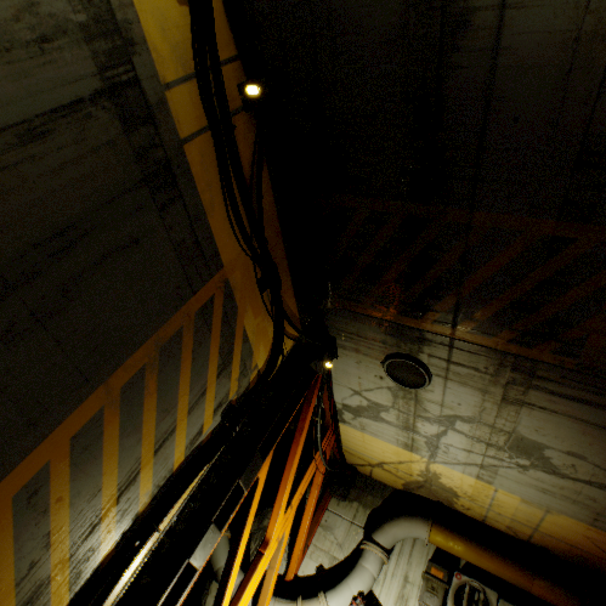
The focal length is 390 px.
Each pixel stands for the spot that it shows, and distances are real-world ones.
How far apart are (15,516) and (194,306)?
2.04 m

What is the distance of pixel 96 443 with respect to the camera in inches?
129

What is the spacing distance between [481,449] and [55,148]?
763 centimetres

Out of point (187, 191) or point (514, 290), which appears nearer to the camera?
point (187, 191)

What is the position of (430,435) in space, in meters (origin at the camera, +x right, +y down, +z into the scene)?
(2.46, 2.53, 7.64)

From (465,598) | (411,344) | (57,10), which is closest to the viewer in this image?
(57,10)

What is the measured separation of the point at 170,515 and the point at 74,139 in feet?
12.7

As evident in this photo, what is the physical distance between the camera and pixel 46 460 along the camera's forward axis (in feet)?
9.61

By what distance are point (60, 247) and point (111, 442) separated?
5.78 ft

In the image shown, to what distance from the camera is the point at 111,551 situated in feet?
12.3

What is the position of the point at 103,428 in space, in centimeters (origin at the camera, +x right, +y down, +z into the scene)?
(-165, 103, 330)

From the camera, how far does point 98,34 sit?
2441 millimetres

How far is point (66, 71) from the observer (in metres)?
2.34

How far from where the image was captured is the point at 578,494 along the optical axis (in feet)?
21.8

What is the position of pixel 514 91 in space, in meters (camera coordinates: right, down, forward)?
(1.88, -1.88, 3.33)

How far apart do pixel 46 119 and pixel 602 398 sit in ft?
21.5

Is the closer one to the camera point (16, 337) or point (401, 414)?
point (16, 337)

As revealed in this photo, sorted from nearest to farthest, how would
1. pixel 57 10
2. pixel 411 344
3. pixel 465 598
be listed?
pixel 57 10
pixel 411 344
pixel 465 598

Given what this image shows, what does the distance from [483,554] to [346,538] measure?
2.95 m

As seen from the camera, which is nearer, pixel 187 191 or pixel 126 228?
pixel 126 228

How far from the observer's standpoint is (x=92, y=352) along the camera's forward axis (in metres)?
3.02

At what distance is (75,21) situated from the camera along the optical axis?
7.57 ft

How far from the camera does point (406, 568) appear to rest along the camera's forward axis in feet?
28.9
